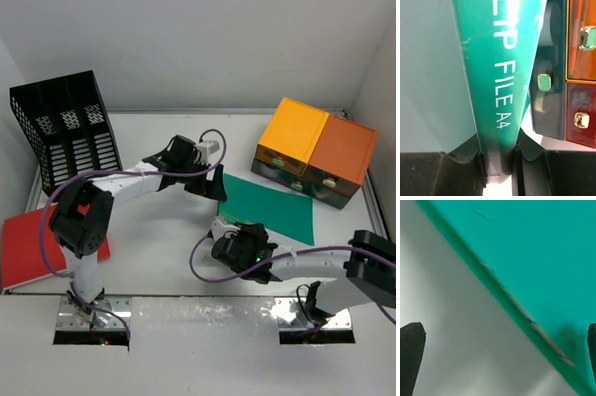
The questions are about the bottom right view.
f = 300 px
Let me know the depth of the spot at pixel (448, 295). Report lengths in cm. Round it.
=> Roughly 23 centimeters
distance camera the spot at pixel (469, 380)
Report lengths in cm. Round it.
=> Roughly 25 centimeters
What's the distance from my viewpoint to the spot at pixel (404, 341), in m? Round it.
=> Roughly 0.13 meters
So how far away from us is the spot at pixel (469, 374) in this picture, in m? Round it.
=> Roughly 0.25 meters
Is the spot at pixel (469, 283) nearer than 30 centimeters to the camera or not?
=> Yes
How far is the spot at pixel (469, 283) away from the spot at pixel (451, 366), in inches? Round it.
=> Roughly 3 inches
